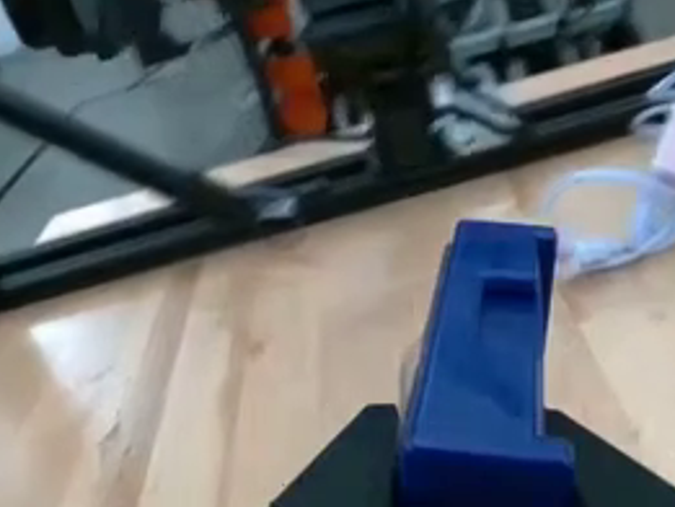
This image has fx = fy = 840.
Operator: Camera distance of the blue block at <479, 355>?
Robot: 9.7 centimeters.
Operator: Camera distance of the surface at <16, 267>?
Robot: 66.3 centimeters.
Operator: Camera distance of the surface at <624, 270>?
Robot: 44.5 centimeters.
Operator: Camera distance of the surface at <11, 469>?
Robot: 46.1 centimeters.
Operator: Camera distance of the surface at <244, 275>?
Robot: 57.9 centimeters.
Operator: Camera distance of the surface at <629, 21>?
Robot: 206.0 centimeters.
